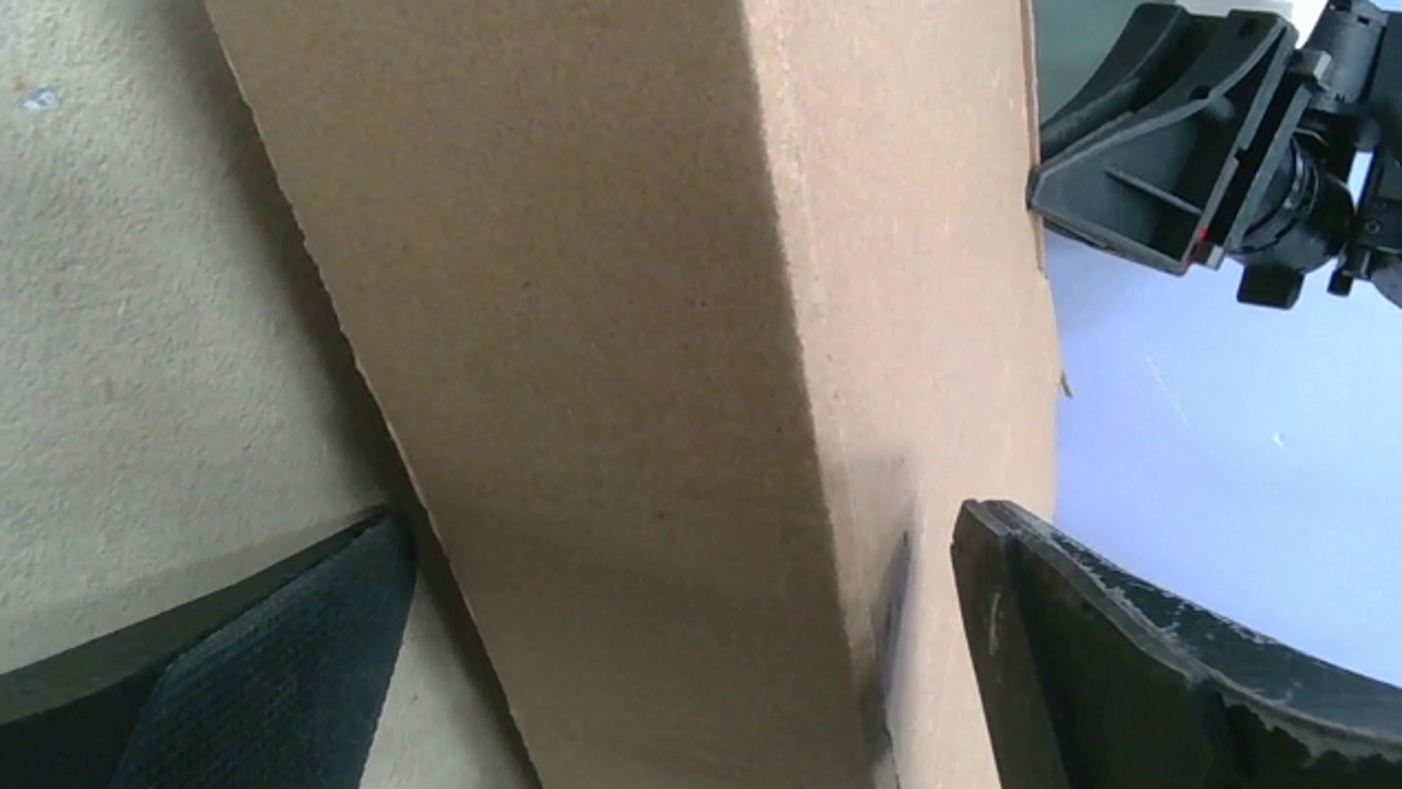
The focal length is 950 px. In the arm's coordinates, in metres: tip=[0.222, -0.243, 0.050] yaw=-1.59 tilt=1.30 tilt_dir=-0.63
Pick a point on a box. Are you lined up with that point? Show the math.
Box: at (631, 49)
Where the gripper would land, going straight down: (695, 516)
Gap right in the picture ≈ -0.060 m
Gap up in the picture ≈ 0.048 m
Picture right, in the arm's axes = (cos(yaw), sin(yaw)) = (cos(-1.59), sin(-1.59)) = (-0.019, -1.000)
Picture up, in the arm's axes = (-sin(yaw), cos(yaw)) = (1.000, -0.019)
Move = gap right · picture right + gap up · picture up = -0.060 · (-0.019, -1.000) + 0.048 · (1.000, -0.019) = (0.049, 0.059) m
Target = tip + move = (0.222, -0.243) + (0.049, 0.059) = (0.271, -0.184) m
Length of the move = √(0.049² + 0.059²) = 0.077 m
Lined up (within 0.02 m)? 0.077 ≥ 0.02, so no
